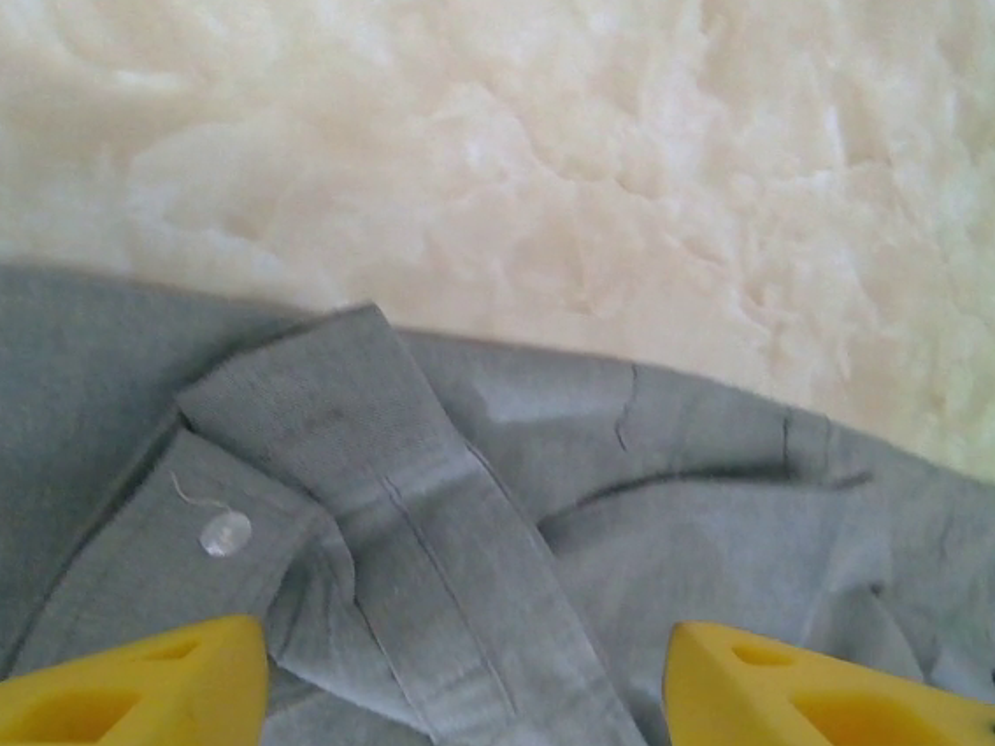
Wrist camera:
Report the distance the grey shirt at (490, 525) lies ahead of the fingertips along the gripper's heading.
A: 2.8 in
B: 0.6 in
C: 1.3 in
A
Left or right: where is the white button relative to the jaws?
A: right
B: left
B
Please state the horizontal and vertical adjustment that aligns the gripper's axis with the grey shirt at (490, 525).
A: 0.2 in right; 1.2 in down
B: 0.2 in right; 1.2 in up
A
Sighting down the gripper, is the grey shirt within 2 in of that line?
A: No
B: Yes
B
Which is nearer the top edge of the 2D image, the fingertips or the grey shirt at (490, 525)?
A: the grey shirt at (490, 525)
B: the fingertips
A
